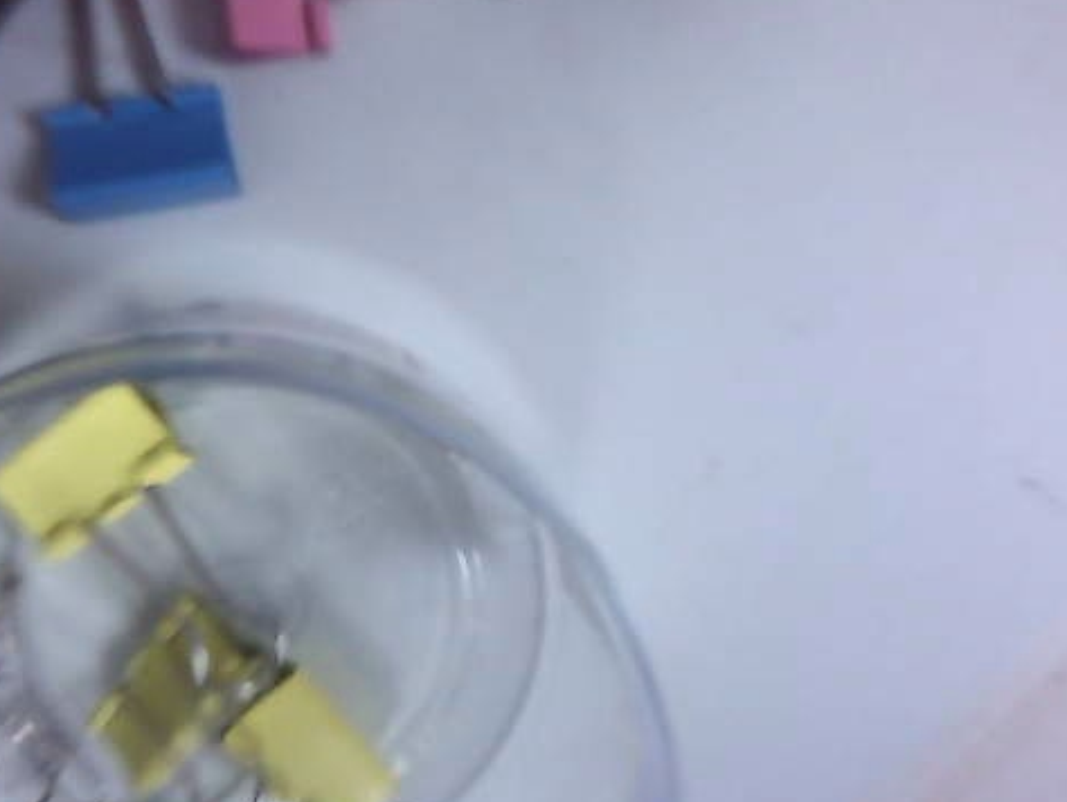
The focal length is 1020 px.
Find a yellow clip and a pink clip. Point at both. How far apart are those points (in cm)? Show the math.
Yellow clip: pixel (77, 476), depth ≈ 14.8 cm
Pink clip: pixel (278, 10), depth ≈ 14.3 cm
Gap across the image ≈ 7.1 cm
Depth gap = 14.8 - 14.3 = 0.5 cm
Straight-line distance = √(gap across the image² + depth gap²) = √(7.1² + 0.5²) = 7.1 cm
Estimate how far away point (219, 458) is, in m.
0.158
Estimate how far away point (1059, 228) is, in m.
0.165
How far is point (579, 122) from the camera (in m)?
0.154
